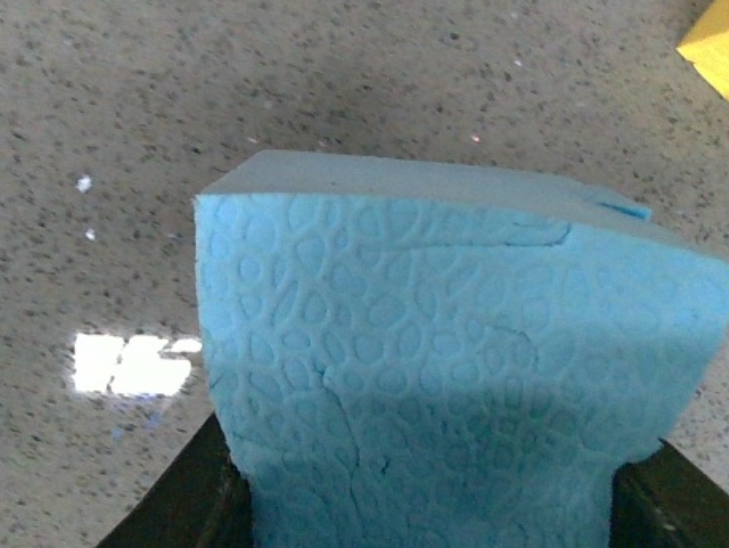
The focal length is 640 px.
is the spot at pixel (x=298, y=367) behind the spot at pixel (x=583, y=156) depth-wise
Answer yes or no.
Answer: no
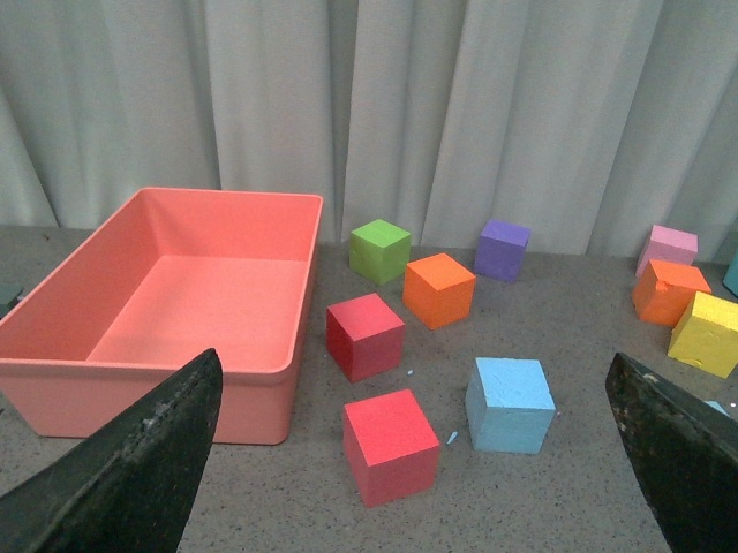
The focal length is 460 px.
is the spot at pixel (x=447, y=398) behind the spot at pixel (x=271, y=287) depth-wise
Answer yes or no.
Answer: no
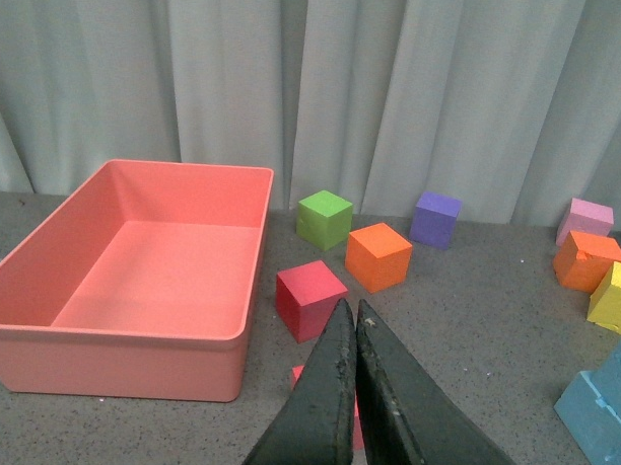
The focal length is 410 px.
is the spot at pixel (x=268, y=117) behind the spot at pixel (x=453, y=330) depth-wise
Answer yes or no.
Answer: yes
